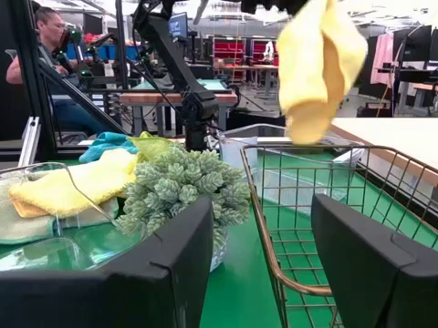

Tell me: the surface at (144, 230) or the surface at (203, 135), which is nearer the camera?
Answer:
The surface at (144, 230) is closer to the camera.
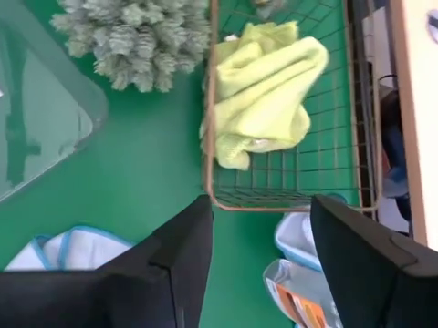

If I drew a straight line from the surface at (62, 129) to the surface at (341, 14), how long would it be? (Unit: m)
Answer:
That's roughly 0.492 m.
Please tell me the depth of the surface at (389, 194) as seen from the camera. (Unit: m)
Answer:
It's roughly 1.039 m from the lens.
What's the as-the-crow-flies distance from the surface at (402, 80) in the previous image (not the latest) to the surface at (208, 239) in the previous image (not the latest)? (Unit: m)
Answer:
Roughly 4.492 m in a straight line.
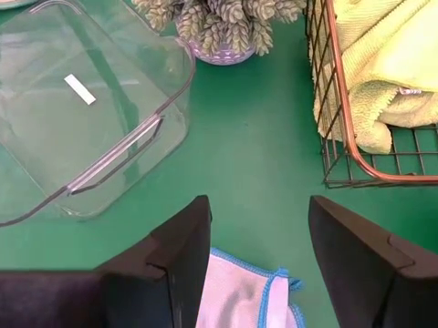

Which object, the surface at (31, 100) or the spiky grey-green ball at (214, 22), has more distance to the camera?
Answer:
The more distant is the surface at (31, 100).
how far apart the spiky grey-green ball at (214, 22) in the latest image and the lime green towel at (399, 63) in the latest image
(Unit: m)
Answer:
~0.142 m
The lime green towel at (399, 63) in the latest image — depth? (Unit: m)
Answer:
It's roughly 0.209 m from the lens.
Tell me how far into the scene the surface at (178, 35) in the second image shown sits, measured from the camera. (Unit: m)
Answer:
It's about 0.277 m away.
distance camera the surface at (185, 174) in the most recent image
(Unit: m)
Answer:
Approximately 0.284 m.
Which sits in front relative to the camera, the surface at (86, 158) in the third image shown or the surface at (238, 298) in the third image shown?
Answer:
The closer one is the surface at (238, 298) in the third image shown.
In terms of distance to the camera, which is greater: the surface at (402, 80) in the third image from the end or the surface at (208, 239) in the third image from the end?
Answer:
Looks like the surface at (402, 80) in the third image from the end.
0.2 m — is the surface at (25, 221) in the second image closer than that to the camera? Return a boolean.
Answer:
False
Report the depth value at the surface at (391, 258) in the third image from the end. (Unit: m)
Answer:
About 0.059 m.
